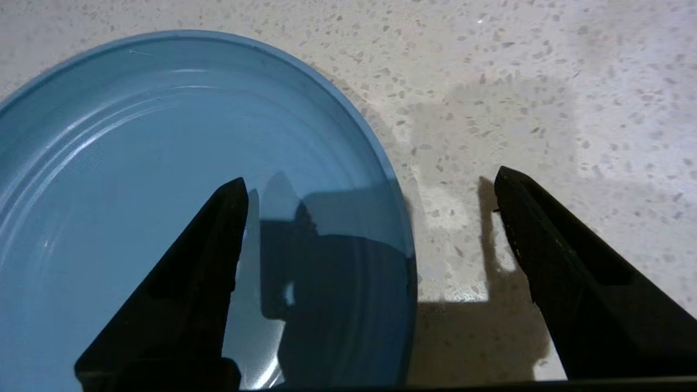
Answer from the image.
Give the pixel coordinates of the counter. (490, 66)
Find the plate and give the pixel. (135, 163)
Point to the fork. no fork visible
